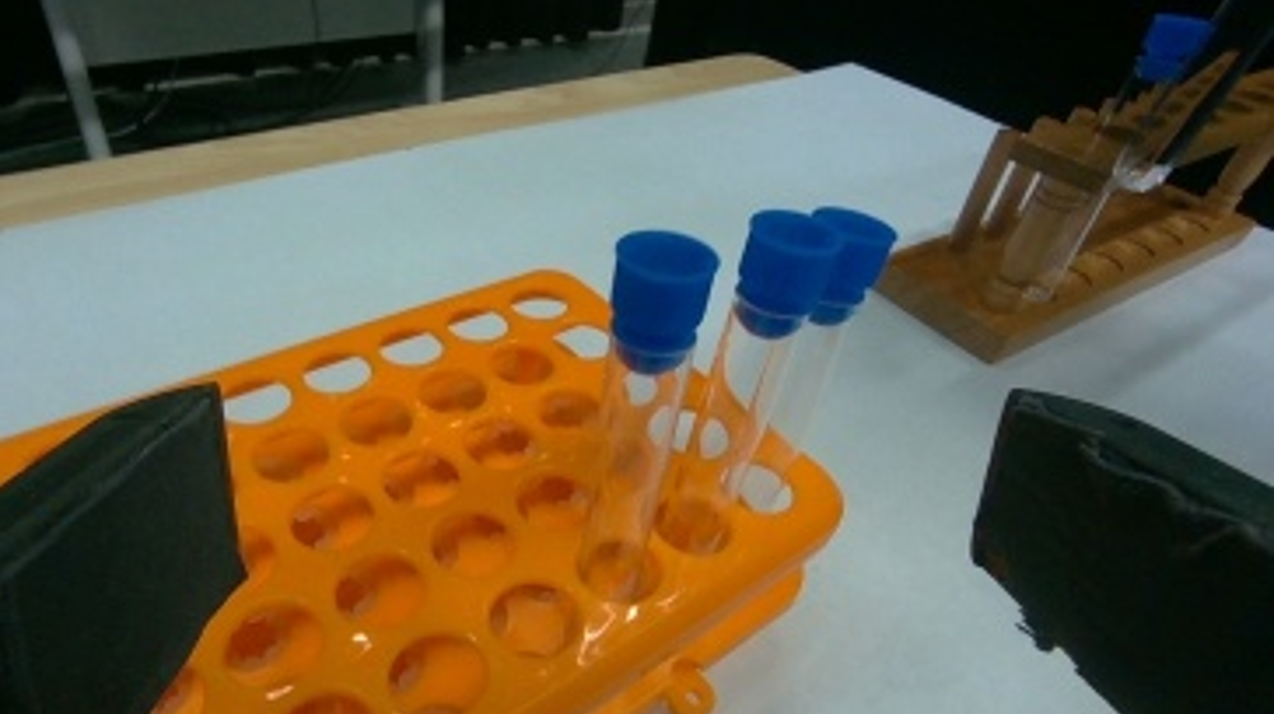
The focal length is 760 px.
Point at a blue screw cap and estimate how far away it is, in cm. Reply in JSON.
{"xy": [792, 246], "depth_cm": 12.9}
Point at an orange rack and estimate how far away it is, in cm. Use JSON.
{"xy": [414, 670], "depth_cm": 14.6}
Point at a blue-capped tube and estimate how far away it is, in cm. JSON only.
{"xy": [663, 260], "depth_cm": 12.2}
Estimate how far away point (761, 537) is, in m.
0.174
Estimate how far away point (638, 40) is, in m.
2.594
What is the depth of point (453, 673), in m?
0.146
